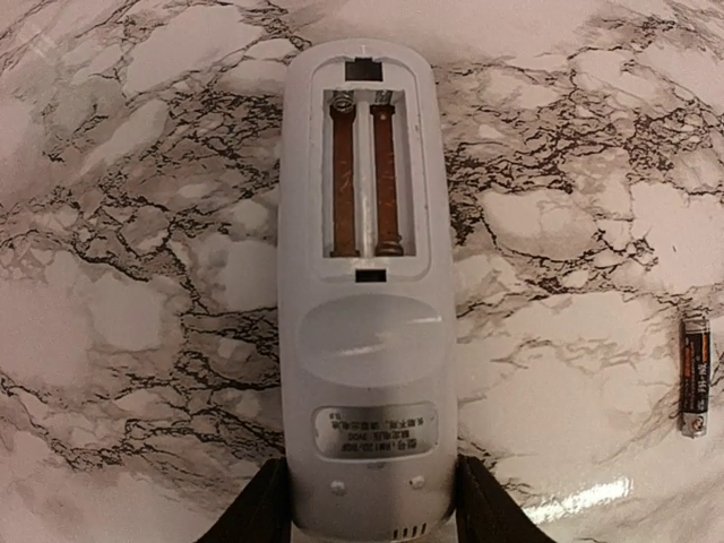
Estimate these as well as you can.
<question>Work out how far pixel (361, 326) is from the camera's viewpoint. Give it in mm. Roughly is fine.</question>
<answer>81</answer>
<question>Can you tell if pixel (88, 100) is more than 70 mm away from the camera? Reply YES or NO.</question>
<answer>YES</answer>
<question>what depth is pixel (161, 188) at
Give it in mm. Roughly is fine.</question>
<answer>110</answer>
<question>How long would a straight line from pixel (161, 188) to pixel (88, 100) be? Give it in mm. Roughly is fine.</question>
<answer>64</answer>
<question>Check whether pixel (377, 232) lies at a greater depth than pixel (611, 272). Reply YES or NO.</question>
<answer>NO</answer>
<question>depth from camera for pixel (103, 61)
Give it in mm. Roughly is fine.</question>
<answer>118</answer>
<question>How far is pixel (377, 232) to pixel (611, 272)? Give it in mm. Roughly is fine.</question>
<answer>80</answer>
